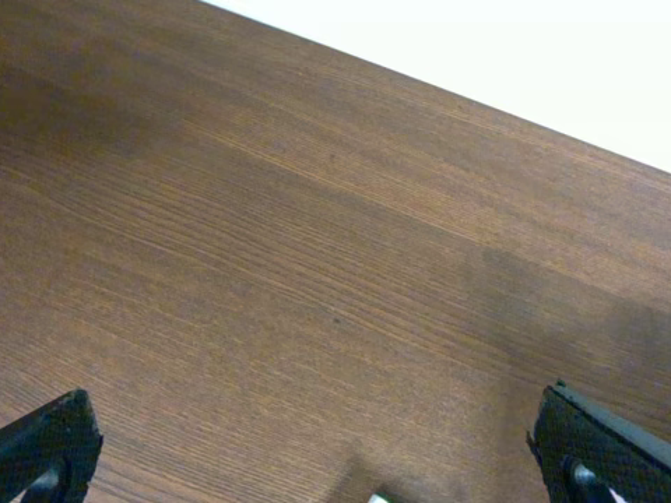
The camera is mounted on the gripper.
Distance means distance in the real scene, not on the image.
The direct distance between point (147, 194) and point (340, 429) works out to 23.7 cm.
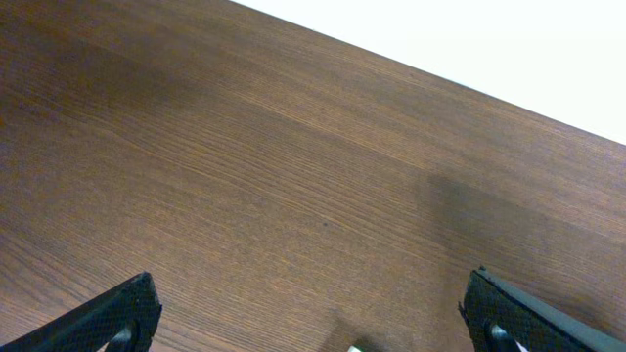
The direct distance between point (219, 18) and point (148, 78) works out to 13.5 cm.
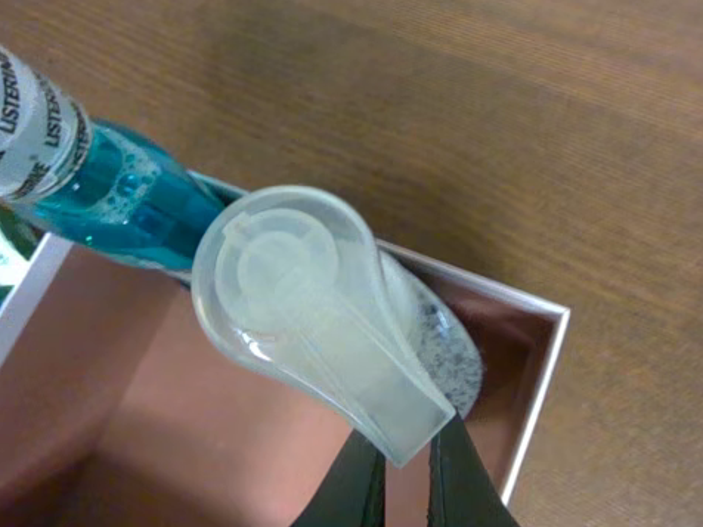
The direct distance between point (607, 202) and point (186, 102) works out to 26.7 cm.
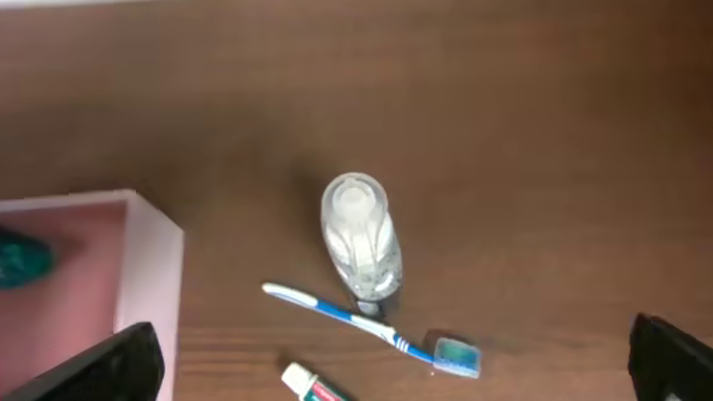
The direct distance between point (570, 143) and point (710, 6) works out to 27.5 cm.
